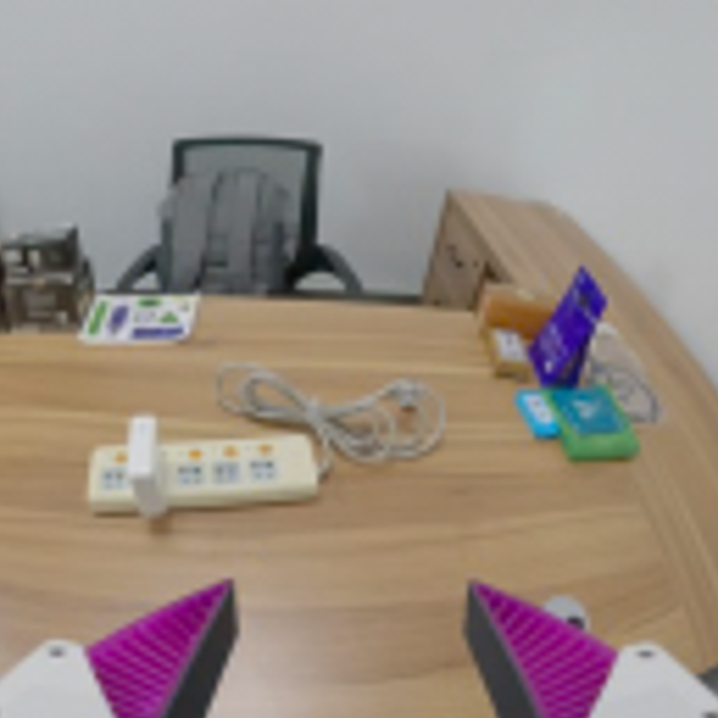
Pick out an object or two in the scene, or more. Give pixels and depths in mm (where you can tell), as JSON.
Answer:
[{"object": "wooden table", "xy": [69, 537], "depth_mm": 445}, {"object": "pale cable", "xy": [386, 414]}, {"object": "cream charger", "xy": [136, 470], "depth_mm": 409}]

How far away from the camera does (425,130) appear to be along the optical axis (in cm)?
171.8

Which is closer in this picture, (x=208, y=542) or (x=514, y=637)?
(x=514, y=637)

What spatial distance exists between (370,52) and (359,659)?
69.59 inches

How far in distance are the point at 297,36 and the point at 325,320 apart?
48.30 inches

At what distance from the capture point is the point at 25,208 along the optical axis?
1589 millimetres

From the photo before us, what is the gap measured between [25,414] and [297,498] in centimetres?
41.1

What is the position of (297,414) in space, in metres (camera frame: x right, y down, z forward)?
(-0.078, 0.070, 0.616)

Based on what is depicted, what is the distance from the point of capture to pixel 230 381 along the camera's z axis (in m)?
0.68

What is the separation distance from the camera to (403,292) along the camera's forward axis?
2179mm

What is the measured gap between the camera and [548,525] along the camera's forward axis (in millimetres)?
563

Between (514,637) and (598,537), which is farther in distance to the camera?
(598,537)

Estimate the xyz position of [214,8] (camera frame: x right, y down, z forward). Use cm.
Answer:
(-48.8, -122.6, 128.4)

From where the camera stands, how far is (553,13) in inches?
55.48

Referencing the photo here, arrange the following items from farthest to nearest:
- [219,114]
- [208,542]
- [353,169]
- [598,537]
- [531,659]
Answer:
1. [353,169]
2. [219,114]
3. [598,537]
4. [208,542]
5. [531,659]

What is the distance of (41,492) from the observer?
1.570ft

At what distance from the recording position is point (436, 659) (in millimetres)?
414

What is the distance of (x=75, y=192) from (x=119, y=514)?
1.65 m
